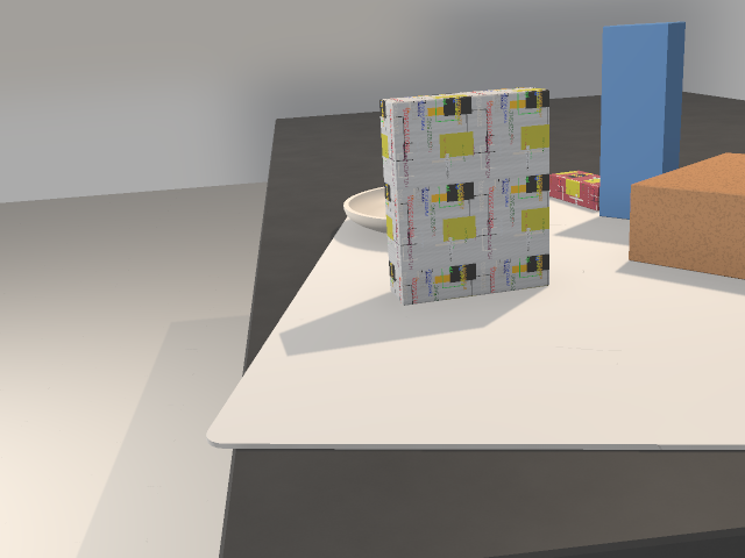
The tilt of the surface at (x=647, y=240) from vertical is 0 deg.
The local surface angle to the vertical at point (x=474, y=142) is 0 deg.
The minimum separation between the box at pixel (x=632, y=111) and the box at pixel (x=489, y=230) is 189 millimetres.
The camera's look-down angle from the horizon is 17 deg.
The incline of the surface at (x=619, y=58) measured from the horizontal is 90 deg.
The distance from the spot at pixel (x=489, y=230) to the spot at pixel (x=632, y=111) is 252 millimetres.
